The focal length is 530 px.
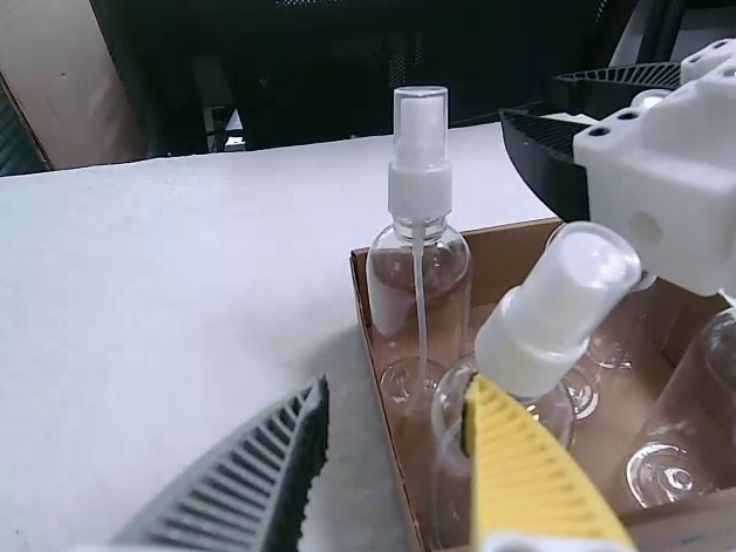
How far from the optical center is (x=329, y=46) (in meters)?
0.587

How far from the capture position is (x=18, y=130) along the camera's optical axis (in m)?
1.017

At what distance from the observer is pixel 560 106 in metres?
0.218

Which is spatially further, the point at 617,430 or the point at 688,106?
the point at 617,430

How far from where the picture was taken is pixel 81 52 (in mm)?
1188

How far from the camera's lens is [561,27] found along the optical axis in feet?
1.952

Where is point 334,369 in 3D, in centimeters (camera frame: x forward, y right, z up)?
(29.0, -1.8, -5.2)

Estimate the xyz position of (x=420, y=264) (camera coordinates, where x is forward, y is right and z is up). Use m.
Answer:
(0.205, 0.020, 0.005)

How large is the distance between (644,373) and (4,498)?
317 mm

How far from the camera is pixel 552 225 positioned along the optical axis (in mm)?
283

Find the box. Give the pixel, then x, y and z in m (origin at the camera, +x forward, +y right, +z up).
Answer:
(516, 249), at (0.291, 0.082, 0.015)

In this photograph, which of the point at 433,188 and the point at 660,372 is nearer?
the point at 433,188

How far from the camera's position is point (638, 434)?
247 mm

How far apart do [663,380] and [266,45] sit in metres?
0.533

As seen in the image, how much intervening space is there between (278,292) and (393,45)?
0.367 m

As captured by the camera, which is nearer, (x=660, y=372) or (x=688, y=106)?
(x=688, y=106)

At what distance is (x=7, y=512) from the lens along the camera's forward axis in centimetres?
23.9

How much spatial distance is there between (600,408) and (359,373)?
123 mm
